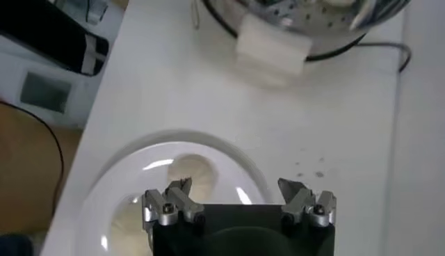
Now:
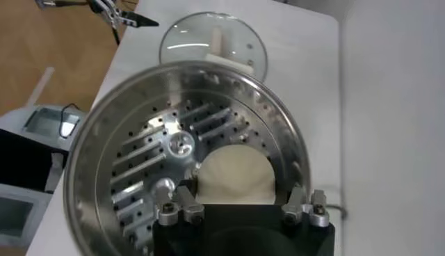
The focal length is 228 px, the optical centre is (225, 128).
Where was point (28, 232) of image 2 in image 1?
[71, 109]
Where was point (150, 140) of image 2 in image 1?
out of view
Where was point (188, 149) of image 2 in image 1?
out of view
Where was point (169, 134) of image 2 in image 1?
out of view
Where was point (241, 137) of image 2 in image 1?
out of view
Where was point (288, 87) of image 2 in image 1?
out of view
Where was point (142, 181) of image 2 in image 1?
out of view
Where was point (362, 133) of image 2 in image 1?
out of view
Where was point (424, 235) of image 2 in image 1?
out of view
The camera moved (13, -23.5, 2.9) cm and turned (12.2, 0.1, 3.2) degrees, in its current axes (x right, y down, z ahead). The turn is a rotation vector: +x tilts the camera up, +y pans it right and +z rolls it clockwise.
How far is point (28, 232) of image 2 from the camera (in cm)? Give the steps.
Same point in image 1: (71, 109)
Lens distortion: small
With the camera's turn undone = (71, 109) rotated by (-12.2, -0.1, -3.2) degrees = (70, 167)
Disparity in y = 167 - 232 = -65 px
Pixels from centre = 167 - 128 = 39 px
Depth = (focal length * move down - pixels from centre * move ahead) / disparity = (228 * (-23.5) - 39 * 2.9) / (-65) = (-5358 - 113.1) / (-65) = -5471.1 / (-65) = 84.2 cm
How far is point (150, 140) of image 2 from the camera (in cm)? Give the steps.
Same point in image 1: out of view, so can't triangulate
Estimated depth ≈ 35.8 cm
